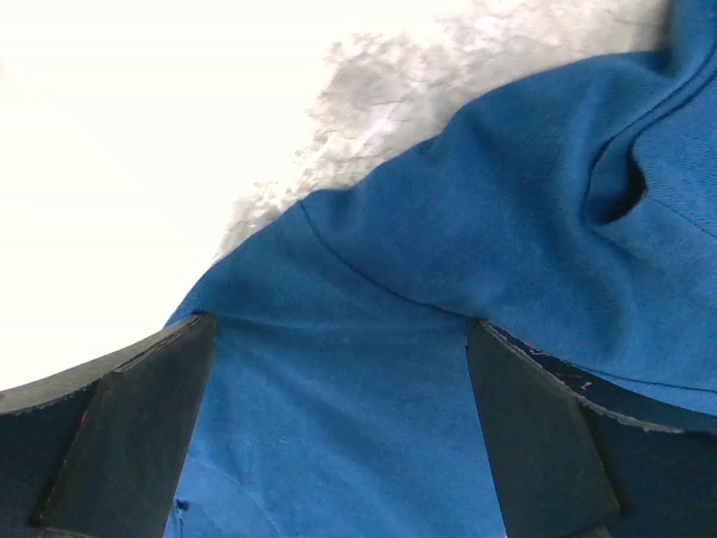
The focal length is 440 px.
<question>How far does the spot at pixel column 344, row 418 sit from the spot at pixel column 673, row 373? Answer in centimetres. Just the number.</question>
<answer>11.6</answer>
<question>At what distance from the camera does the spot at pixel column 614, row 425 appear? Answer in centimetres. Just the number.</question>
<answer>6.4</answer>
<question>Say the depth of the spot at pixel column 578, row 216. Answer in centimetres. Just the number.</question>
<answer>13.2</answer>
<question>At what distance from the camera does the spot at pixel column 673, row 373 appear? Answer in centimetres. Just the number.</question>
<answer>14.9</answer>
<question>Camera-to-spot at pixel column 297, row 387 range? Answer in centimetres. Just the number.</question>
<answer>15.7</answer>
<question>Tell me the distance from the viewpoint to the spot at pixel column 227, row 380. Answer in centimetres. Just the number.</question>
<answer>15.9</answer>
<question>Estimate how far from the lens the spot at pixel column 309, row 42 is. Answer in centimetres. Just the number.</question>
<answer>12.2</answer>
